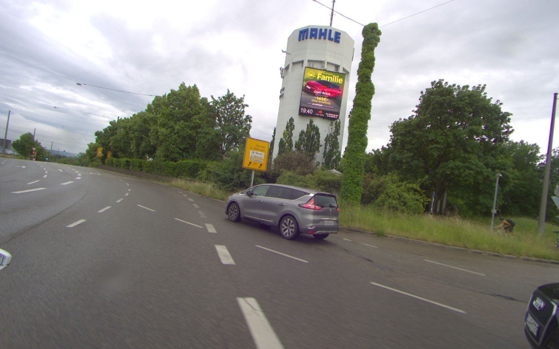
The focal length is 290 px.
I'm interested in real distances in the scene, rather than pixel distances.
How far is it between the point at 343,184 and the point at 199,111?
27735 millimetres

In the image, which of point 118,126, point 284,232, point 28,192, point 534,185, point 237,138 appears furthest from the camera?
point 118,126

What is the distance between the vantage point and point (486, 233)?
14185 mm

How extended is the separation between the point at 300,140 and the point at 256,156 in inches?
1421

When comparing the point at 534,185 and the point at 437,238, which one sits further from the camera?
the point at 534,185

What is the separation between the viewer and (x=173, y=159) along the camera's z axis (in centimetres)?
3696

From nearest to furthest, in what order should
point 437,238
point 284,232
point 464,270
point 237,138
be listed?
point 464,270
point 284,232
point 437,238
point 237,138

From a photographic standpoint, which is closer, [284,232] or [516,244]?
[284,232]

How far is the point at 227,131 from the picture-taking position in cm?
3177

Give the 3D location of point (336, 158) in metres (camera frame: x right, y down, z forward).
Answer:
(10.48, -4.38, 54.34)

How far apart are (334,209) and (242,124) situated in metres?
28.4

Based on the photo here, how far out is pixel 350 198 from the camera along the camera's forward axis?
57.3 feet

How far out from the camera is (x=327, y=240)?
985cm

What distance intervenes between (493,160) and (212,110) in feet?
90.0

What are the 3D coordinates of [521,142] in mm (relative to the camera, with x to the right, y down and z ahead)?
(35541, -5598, 42390)

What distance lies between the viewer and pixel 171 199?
15.6m

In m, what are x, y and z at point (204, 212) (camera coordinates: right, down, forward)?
(-3.34, 1.28, 12.55)

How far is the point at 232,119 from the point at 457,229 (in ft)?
86.7

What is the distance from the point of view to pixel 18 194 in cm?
1025

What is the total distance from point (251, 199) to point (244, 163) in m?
9.15

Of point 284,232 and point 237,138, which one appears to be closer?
point 284,232

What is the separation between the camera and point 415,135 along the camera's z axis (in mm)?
26484

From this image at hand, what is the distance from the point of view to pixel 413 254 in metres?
9.83
